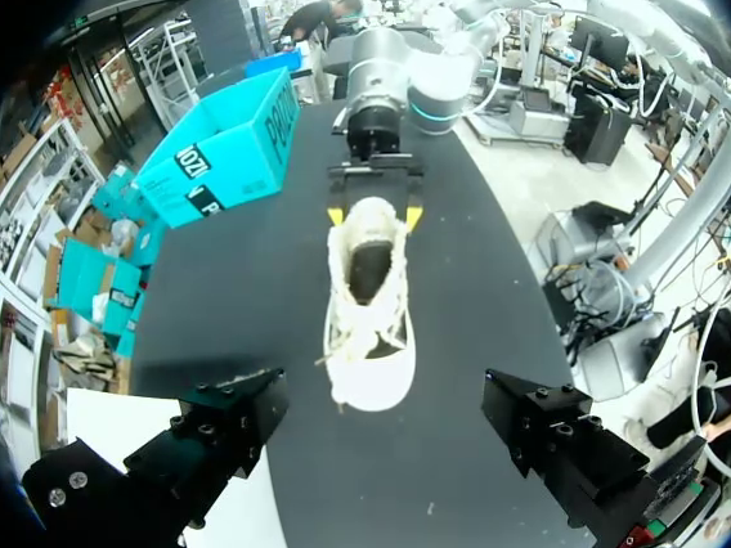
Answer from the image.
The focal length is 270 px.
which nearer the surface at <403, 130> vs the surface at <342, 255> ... The surface at <342, 255>
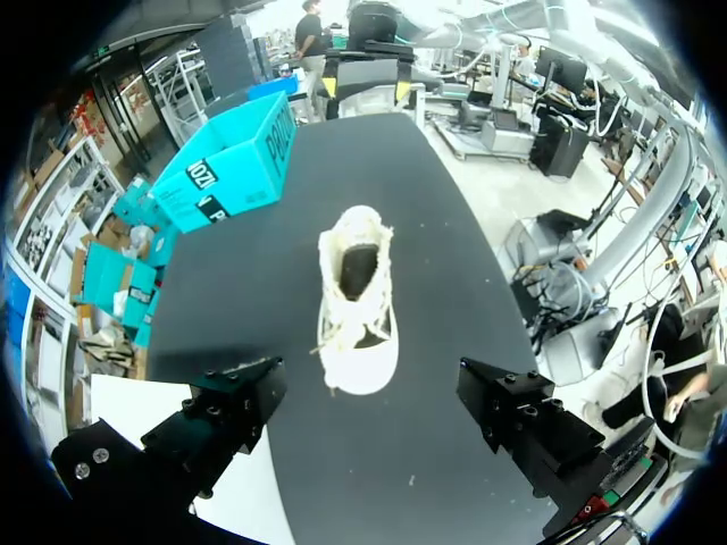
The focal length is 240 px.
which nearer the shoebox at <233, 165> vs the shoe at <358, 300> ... The shoe
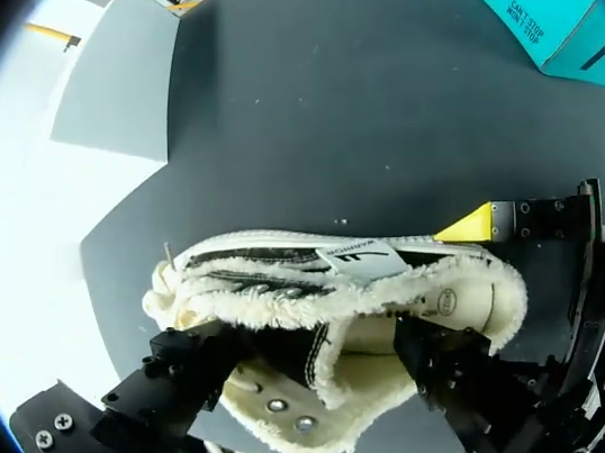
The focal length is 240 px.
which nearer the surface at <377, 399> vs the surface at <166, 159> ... The surface at <377, 399>
